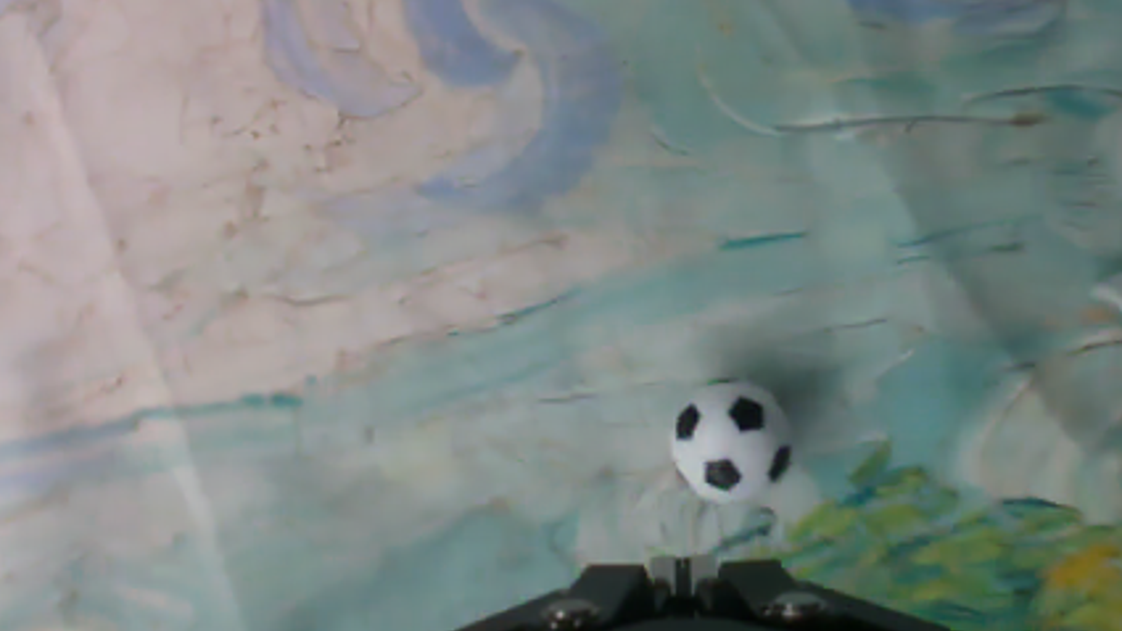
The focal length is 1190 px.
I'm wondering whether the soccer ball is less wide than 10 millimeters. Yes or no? No
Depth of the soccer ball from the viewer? 326 millimeters
